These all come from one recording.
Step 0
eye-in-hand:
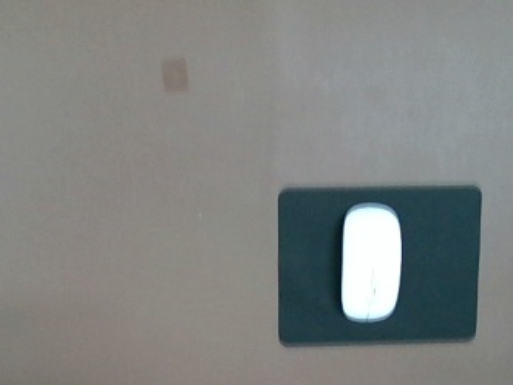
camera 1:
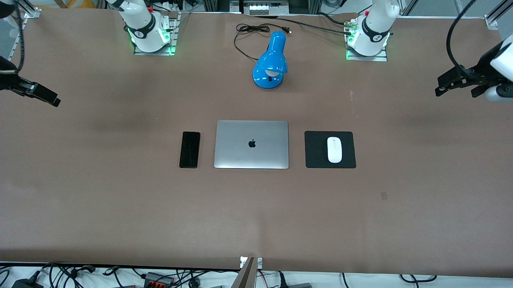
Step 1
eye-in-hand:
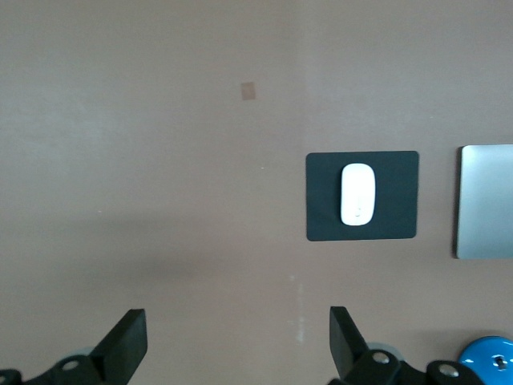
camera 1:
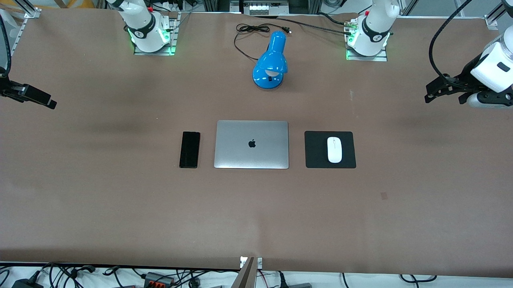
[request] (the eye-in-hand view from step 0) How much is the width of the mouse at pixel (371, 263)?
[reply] Around 6.0cm, I'd say.
